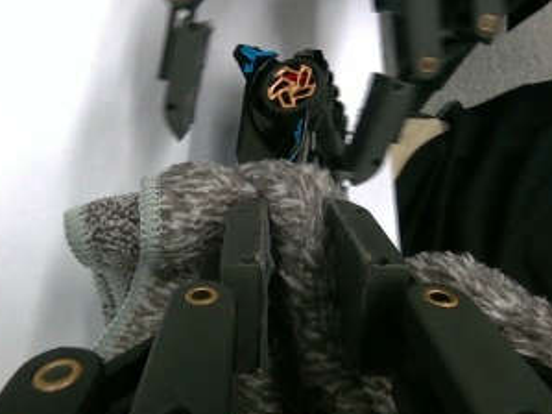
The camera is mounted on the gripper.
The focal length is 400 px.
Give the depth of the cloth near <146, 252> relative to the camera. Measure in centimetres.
8.8
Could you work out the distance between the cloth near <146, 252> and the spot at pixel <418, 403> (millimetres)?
61
